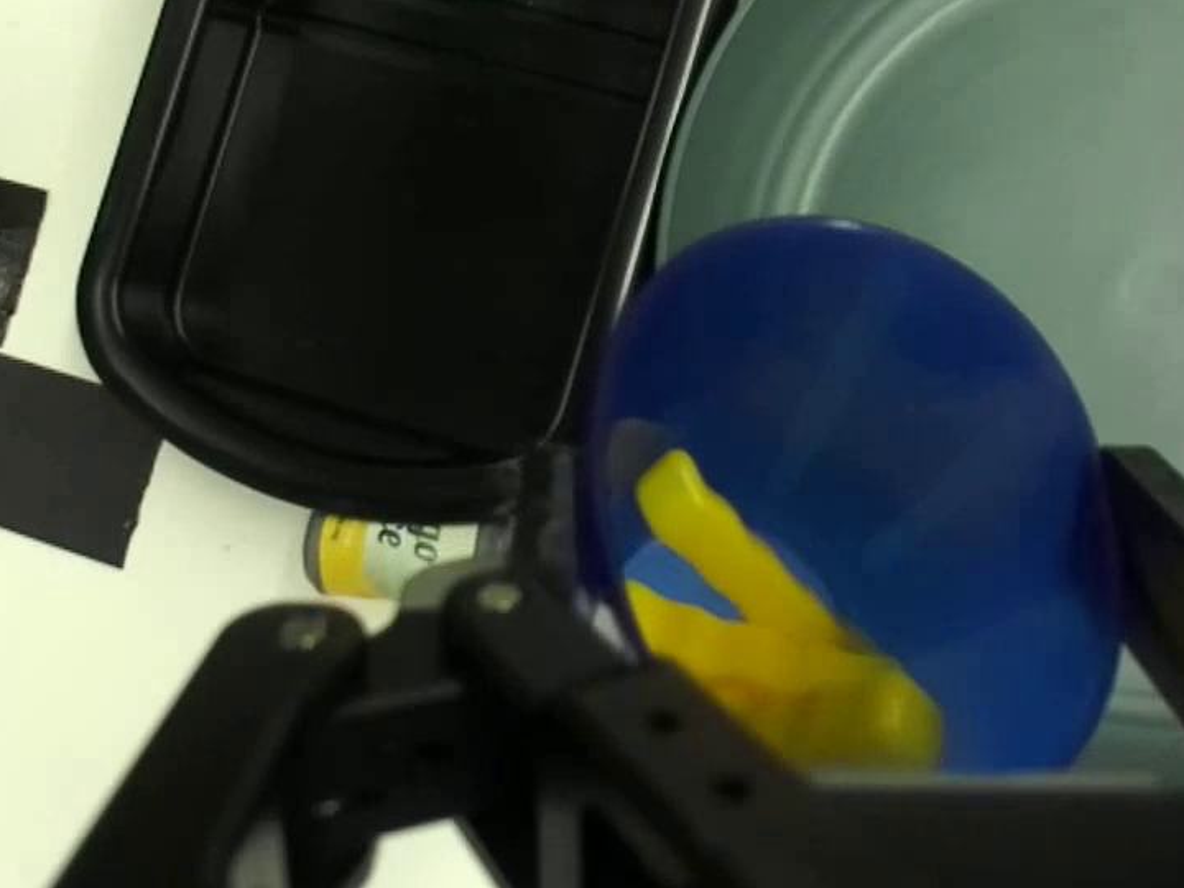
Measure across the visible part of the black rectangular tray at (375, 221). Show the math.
Physical span ≈ 14.5 cm
Opposite edges: (163, 7), (659, 167)
Apparent span = √((659 − 163)² + (167 − 7)²) = 521 px
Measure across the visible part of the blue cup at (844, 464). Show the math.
Physical span ≈ 7.3 cm
Opposite edges: (608, 356), (1119, 590)
Apparent span = √((1119 − 608)² + (590 − 356)²) = 562 px
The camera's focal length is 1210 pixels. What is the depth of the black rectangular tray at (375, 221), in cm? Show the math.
Depth = focal length × physical span / apparent span = 1210 × 14.5 / 521 = 33.7 cm
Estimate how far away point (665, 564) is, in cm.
20.1
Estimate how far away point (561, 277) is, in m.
0.336
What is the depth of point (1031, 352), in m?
0.163
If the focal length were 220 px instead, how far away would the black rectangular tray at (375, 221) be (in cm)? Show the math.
Depth = focal length × physical span / apparent span = 220 × 14.5 / 521 = 6.1 cm
